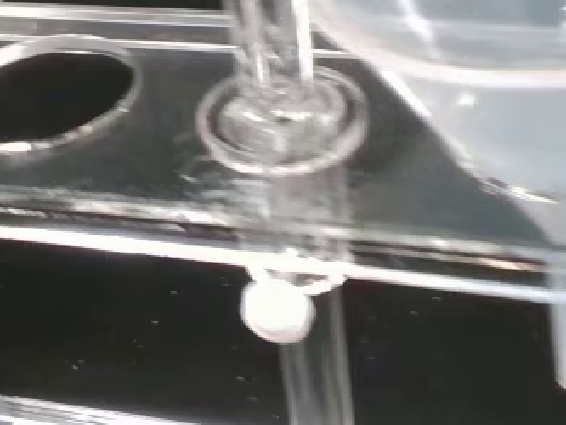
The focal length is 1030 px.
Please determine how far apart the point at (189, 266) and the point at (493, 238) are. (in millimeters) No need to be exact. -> around 288 mm
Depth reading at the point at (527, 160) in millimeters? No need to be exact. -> around 177 mm
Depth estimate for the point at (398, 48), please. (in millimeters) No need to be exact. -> around 180 mm
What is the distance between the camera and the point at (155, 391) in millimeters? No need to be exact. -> around 408 mm
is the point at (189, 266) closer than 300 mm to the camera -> no
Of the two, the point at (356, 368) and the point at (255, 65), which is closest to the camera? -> the point at (255, 65)
